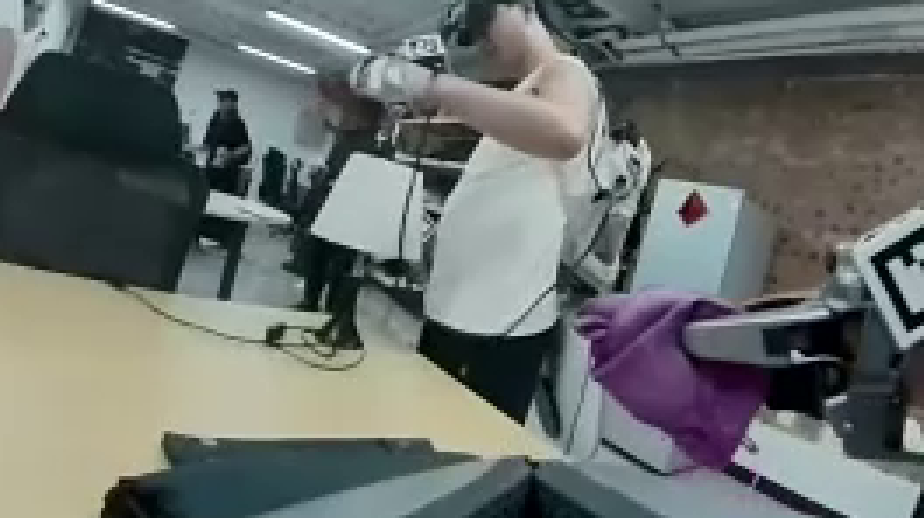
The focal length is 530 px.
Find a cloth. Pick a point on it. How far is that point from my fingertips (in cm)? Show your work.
Where the fingertips would meet: pixel (562, 451), depth ≈ 11.0 cm
Cloth: pixel (701, 404), depth ≈ 34.4 cm
Ahead = object depth − fingertip depth = 34.4 − 11.0 = 23.4 cm
Right of the fingertips ≈ 11.4 cm
Down from the fingertips ≈ 8.2 cm
Straight-line distance = √(ahead² + right² + down²) = √(23.4² + 11.4² + 8.2²) = 27.3 cm
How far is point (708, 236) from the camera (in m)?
2.599
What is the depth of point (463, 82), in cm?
89.1
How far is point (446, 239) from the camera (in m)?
1.158
